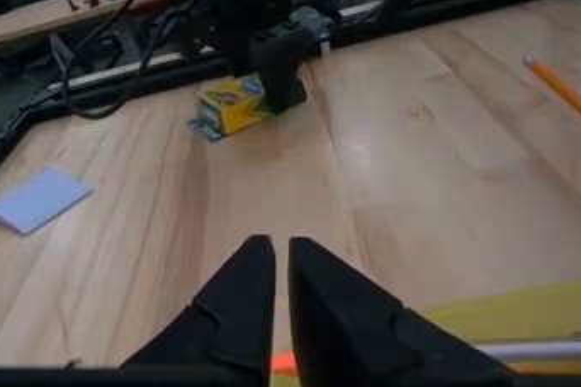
horizontal and vertical TCP correction for the pale pen at (575,347): Right 13.9cm / down 10.0cm.
